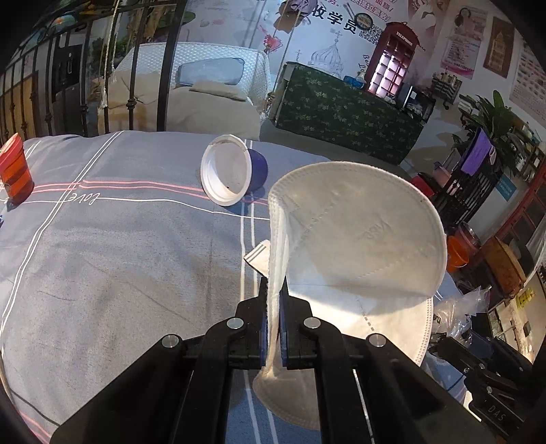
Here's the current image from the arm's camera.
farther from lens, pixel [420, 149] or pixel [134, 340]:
Pixel [420, 149]
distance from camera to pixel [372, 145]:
2140 mm
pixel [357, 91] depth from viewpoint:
1677 mm
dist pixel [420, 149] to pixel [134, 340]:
3069 mm
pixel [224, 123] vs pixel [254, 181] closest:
Pixel [254, 181]
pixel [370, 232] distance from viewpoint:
94 mm
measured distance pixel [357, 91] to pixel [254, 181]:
2146 mm
